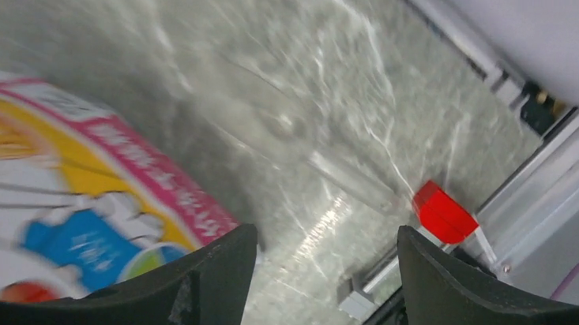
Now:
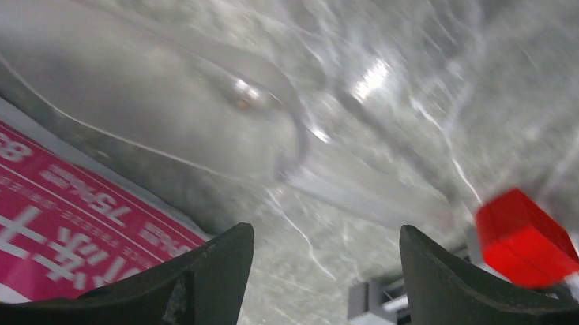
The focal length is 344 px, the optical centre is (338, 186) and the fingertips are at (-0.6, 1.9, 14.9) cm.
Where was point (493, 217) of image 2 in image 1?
[423, 203]
